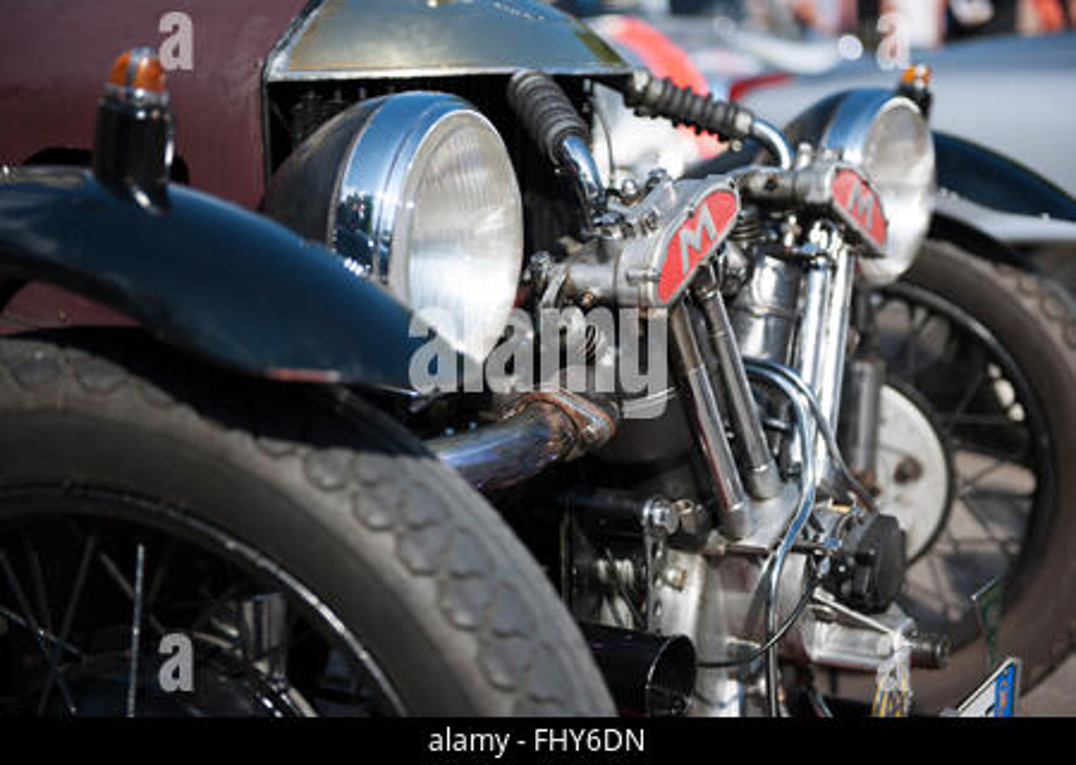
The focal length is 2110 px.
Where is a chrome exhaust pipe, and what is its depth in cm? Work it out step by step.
Pixel: (527, 441)
Edge pixels: (441, 460), (615, 412)
Apparent size = √((615 − 441)² + (460 − 412)²) = 180 px
Actual size ≈ 13.9 cm
Distance = focal length × actual size / apparent size = 2110 × 13.9 / 180 = 162.9 cm
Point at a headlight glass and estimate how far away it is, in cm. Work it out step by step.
Pixel: (460, 233)
Edge pixels: (457, 111), (460, 350)
Apparent size = √((460 − 457)² + (350 − 111)²) = 239 px
Actual size ≈ 18.3 cm
Distance = focal length × actual size / apparent size = 2110 × 18.3 / 239 = 161.6 cm
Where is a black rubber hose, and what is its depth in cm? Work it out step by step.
Pixel: (687, 106)
Edge pixels: (625, 87), (752, 127)
Apparent size = √((752 − 625)² + (127 − 87)²) = 133 px
Actual size ≈ 12.5 cm
Distance = focal length × actual size / apparent size = 2110 × 12.5 / 133 = 198.3 cm
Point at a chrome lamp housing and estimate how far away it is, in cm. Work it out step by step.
Pixel: (414, 209)
Edge pixels: (323, 125), (512, 300)
Apparent size = √((512 − 323)² + (300 − 125)²) = 258 px
Actual size ≈ 19.4 cm
Distance = focal length × actual size / apparent size = 2110 × 19.4 / 258 = 158.7 cm
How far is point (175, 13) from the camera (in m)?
1.780
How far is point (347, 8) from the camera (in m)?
1.786
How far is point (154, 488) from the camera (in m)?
1.388
